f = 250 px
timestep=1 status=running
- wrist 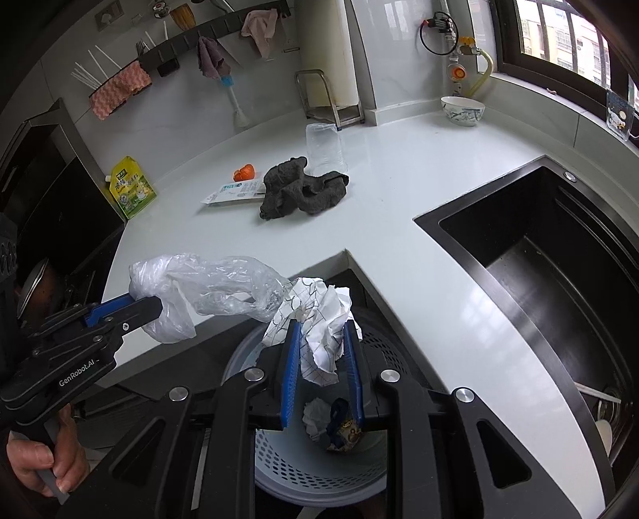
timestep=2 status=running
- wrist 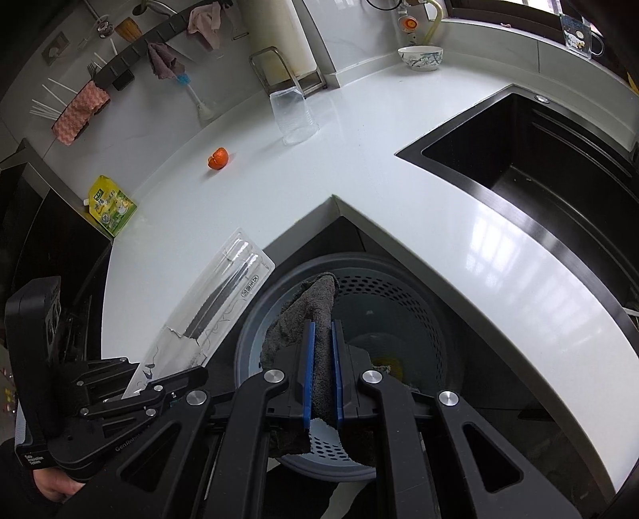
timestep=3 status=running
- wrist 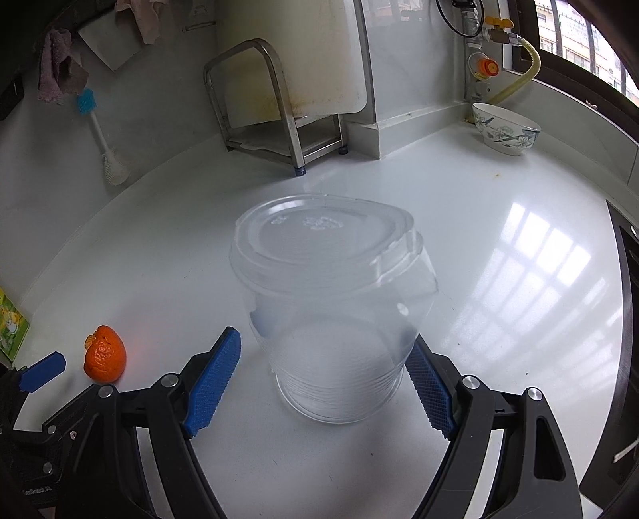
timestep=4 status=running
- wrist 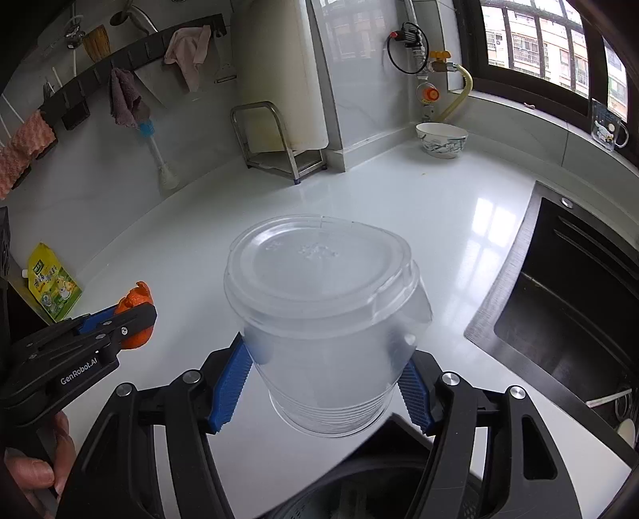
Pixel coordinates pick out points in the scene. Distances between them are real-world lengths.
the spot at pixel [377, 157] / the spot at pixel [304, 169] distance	6.4 inches
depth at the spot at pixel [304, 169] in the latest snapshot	17.3 inches
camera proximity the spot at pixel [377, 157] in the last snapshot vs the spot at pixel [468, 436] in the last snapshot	the spot at pixel [468, 436] in the last snapshot
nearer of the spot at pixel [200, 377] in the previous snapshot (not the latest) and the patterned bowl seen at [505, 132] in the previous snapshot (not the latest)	the spot at pixel [200, 377] in the previous snapshot (not the latest)
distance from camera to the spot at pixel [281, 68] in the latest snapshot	11.5 inches
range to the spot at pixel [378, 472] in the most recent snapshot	5.2 inches
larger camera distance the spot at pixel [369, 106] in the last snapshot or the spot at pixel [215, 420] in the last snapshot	the spot at pixel [369, 106] in the last snapshot
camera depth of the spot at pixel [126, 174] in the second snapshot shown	20.6 inches
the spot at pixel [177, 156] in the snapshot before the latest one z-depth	12.9 inches
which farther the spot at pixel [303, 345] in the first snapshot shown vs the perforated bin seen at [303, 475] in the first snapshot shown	the perforated bin seen at [303, 475] in the first snapshot shown
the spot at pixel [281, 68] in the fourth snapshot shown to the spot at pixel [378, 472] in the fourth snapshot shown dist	20.2 inches
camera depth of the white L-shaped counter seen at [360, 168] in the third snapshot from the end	10.9 inches
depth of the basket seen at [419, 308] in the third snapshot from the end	10.9 inches
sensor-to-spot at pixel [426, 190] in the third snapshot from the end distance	8.8 inches
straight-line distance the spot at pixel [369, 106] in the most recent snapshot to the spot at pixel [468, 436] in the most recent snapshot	21.0 inches
